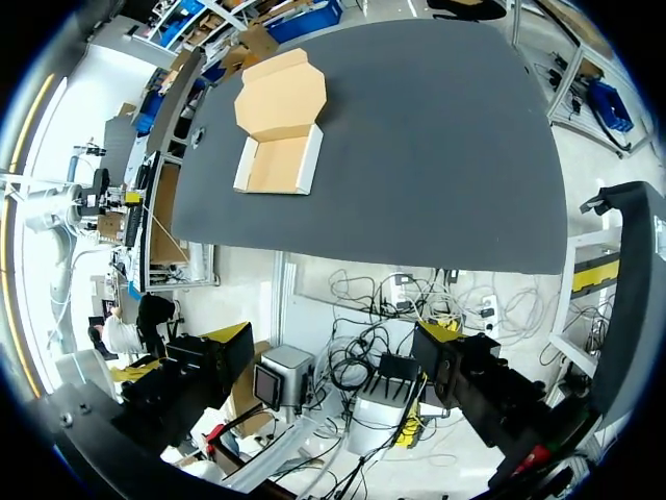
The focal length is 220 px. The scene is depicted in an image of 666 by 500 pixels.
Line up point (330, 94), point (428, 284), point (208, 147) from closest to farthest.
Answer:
point (330, 94) → point (208, 147) → point (428, 284)

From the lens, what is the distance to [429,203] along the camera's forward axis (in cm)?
33.1

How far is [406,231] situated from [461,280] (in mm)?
768

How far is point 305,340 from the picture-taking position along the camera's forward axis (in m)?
1.183

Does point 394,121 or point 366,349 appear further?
point 366,349

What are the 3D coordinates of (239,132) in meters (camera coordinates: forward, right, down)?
(0.547, -0.286, -0.353)

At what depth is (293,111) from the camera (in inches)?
15.56

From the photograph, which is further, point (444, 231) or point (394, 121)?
point (394, 121)

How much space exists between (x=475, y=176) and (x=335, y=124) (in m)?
0.295

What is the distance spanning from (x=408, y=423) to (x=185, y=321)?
91.92 inches

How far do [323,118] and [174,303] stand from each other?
2.575 meters

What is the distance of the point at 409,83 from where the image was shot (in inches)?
13.52

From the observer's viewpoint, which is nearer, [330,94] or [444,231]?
[444,231]

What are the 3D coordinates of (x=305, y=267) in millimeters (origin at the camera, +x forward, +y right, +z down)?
(1268, -173, 97)

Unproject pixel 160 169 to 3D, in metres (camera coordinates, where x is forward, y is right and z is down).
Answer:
(1.078, -1.199, -0.558)

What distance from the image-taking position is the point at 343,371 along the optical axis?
1.039 m

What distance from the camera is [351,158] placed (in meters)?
0.392

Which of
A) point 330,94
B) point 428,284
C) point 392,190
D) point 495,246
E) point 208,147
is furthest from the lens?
point 428,284

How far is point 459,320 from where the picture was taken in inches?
35.26

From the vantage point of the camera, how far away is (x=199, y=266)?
1.498 metres

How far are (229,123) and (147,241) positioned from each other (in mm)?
1057

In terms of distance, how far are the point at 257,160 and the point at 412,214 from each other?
0.395 m

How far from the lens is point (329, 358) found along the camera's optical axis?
1075mm
